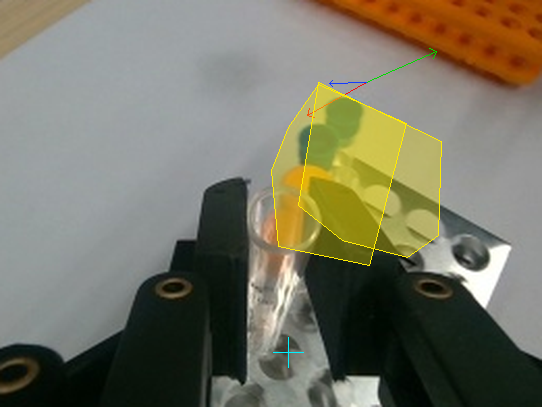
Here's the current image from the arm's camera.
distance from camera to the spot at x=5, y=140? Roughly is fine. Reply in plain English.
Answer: The z-distance from the camera to the spot at x=5, y=140 is 311 millimeters.
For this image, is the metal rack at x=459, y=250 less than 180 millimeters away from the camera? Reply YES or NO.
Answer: NO
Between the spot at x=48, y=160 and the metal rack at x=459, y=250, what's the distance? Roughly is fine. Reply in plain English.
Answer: The segment joining the spot at x=48, y=160 and the metal rack at x=459, y=250 has a length of 266 millimeters.
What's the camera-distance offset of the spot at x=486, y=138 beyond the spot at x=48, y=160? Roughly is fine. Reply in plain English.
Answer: The spot at x=486, y=138 is more remote from the camera than the spot at x=48, y=160 by 55 millimeters.
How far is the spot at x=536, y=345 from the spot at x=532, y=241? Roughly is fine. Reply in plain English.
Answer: The spot at x=536, y=345 and the spot at x=532, y=241 are 71 millimeters apart.
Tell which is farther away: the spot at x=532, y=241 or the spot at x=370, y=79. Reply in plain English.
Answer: As for the spot at x=532, y=241 and the spot at x=370, y=79, the farther away is the spot at x=370, y=79.
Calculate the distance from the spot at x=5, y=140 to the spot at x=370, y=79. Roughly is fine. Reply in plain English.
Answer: From the spot at x=5, y=140 to the spot at x=370, y=79 it is 291 millimeters.
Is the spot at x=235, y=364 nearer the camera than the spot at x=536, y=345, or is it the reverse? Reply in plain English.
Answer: From the camera's viewpoint, the closer of the spot at x=235, y=364 and the spot at x=536, y=345 is the spot at x=235, y=364.
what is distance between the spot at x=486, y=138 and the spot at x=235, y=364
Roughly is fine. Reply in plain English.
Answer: The real-world distance between the spot at x=486, y=138 and the spot at x=235, y=364 is approximately 339 millimeters.
